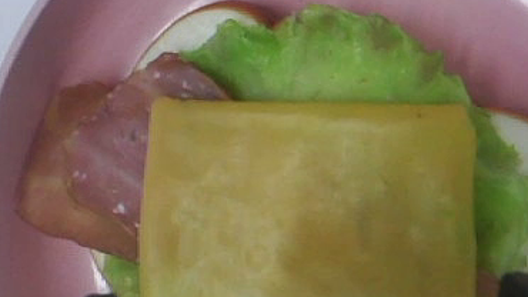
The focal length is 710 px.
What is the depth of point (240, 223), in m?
0.17
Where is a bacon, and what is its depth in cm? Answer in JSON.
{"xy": [82, 189], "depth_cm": 19.8}
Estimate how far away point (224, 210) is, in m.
0.17
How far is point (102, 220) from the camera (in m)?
0.20
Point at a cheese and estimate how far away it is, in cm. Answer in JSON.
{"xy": [310, 243], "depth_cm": 16.5}
